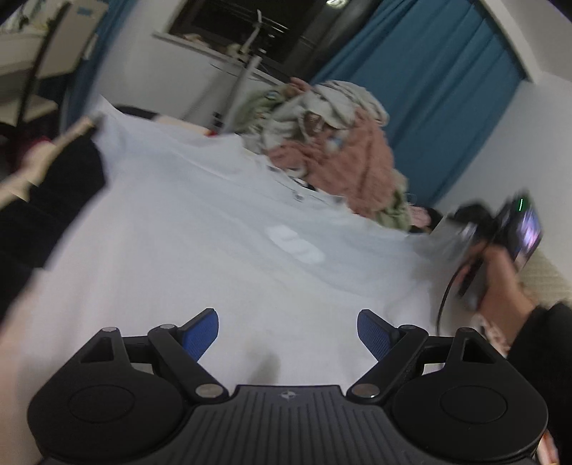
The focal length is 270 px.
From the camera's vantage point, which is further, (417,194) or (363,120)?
(417,194)

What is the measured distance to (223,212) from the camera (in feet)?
1.144

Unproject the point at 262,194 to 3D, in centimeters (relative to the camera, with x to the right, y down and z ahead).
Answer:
(-4.8, -9.5, 45.2)

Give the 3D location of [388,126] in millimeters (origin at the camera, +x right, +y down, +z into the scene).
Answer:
(677, -853, 1620)

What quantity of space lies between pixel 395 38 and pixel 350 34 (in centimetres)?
31.0

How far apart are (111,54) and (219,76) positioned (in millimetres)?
788

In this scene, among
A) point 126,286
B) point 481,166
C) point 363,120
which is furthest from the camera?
point 481,166

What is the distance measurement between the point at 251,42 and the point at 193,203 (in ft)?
3.945

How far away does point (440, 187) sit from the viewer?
1973 mm

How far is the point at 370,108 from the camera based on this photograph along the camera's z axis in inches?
47.44

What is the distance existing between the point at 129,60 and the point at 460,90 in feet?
7.522

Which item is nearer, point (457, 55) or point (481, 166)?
point (457, 55)

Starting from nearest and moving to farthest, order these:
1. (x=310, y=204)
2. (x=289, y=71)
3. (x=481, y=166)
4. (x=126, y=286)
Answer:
1. (x=126, y=286)
2. (x=310, y=204)
3. (x=289, y=71)
4. (x=481, y=166)

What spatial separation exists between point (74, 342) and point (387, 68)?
1890mm

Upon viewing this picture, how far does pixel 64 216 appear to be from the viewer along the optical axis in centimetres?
18.0

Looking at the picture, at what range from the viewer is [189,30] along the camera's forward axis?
1.134 meters

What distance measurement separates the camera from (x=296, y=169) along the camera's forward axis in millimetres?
1197

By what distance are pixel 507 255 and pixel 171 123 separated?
24.60 inches

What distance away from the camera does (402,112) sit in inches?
61.31

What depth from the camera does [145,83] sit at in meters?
1.200

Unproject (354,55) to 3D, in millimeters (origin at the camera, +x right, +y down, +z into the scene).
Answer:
(385, -1170, 1272)

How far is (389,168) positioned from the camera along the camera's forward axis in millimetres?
1268

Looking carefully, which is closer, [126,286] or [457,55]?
[126,286]
